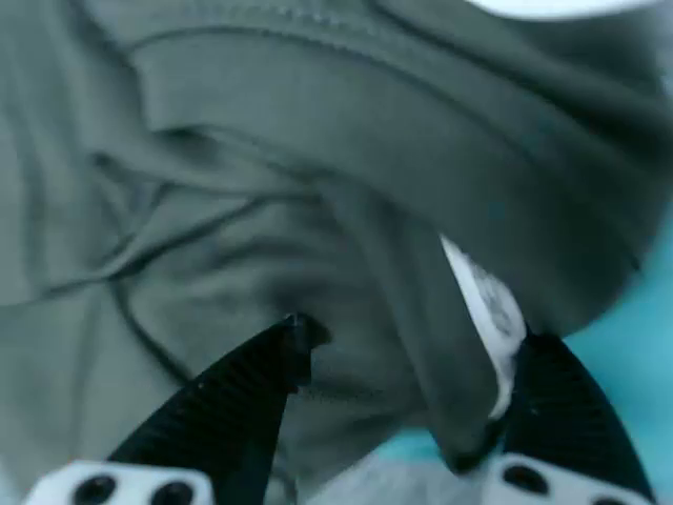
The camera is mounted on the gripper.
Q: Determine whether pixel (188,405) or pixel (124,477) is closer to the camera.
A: pixel (124,477)
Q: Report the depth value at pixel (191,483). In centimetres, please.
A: about 7.3 cm
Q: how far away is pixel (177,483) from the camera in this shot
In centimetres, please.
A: about 7.3 cm
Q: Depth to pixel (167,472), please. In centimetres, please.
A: about 7.5 cm
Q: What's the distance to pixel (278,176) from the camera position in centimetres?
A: about 12.5 cm
